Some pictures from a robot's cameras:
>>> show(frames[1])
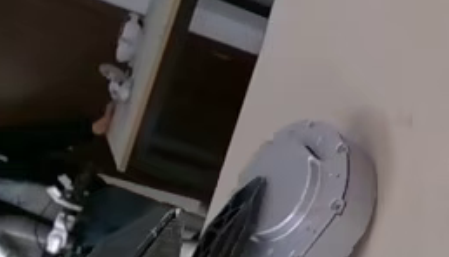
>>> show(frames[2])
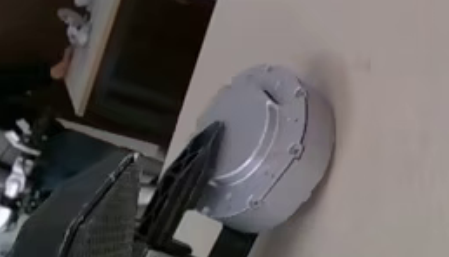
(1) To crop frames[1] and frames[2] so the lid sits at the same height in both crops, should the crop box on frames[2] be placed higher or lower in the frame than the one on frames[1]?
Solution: higher
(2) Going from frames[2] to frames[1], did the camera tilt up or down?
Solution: up
